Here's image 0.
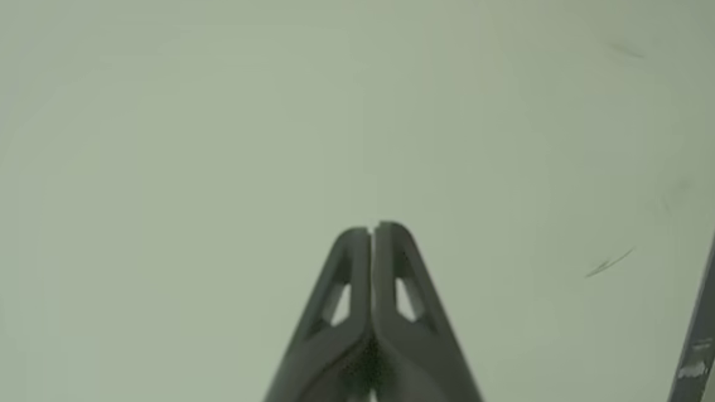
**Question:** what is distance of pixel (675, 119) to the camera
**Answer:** 63.8 centimeters

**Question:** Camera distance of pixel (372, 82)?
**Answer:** 56.3 centimeters

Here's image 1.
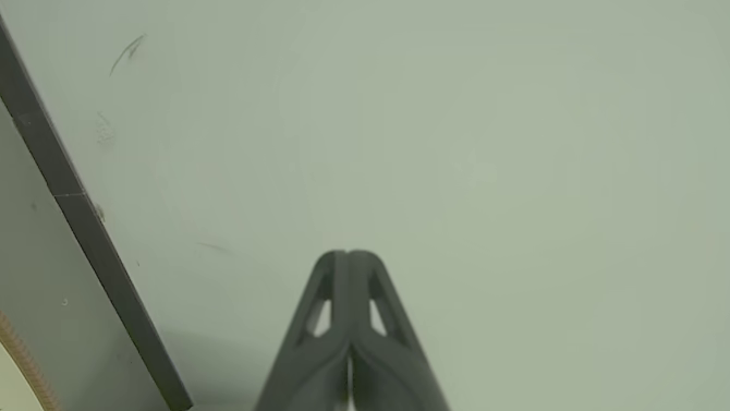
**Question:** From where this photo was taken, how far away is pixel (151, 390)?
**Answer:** 84.5 centimeters

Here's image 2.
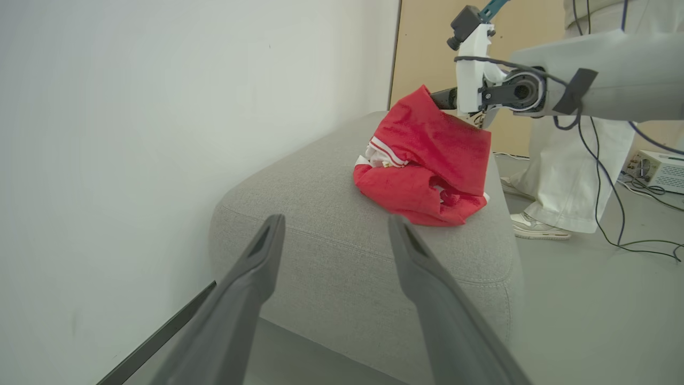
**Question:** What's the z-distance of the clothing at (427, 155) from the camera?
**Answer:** 38.0 centimeters

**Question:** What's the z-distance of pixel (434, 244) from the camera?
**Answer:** 36.4 centimeters

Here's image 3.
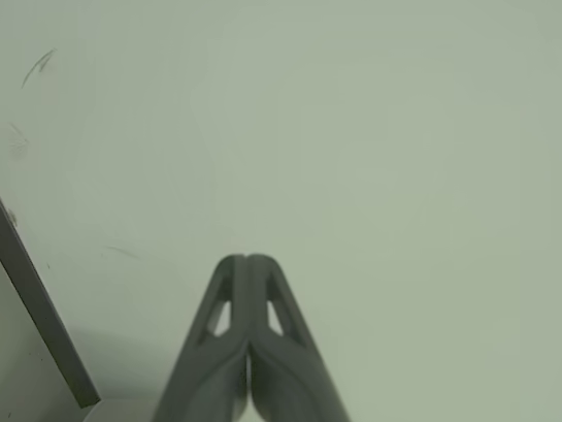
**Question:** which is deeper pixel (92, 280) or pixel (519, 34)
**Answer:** pixel (92, 280)

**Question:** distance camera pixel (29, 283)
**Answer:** 73.2 centimeters

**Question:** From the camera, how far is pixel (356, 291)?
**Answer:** 68.1 centimeters

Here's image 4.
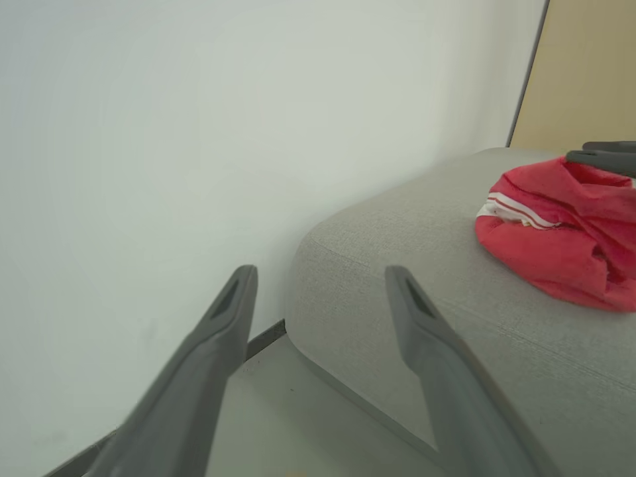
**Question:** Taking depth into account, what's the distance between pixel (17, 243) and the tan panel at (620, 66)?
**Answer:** 170.7 centimeters

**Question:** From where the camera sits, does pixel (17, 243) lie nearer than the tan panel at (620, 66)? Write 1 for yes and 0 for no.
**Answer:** 1

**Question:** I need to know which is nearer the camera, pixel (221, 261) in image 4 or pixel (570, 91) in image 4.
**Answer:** pixel (221, 261) in image 4

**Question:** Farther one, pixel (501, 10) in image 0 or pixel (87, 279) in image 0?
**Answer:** pixel (87, 279) in image 0

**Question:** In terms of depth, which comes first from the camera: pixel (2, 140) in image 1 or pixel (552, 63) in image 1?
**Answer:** pixel (552, 63) in image 1

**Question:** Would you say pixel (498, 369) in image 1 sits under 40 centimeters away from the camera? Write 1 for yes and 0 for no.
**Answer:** 0

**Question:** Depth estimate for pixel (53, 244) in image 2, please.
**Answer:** 35.3 centimeters

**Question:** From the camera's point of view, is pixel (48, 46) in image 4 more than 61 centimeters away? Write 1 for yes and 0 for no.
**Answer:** 0

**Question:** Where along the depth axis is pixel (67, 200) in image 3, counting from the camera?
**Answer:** 64.4 centimeters

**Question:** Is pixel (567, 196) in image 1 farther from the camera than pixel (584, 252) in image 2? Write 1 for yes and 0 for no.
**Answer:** 0

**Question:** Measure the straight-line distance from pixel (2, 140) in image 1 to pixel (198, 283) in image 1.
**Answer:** 29.4 centimeters

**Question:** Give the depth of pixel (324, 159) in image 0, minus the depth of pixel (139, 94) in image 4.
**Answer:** 22.0 centimeters

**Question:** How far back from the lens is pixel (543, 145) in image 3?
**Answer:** 53.8 centimeters

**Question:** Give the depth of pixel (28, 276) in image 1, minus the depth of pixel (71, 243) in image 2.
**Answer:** 24.8 centimeters

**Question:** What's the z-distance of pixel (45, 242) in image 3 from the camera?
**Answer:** 68.8 centimeters

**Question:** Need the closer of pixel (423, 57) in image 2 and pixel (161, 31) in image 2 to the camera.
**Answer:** pixel (161, 31) in image 2

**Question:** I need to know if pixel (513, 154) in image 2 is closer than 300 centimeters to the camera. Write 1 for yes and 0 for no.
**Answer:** 1

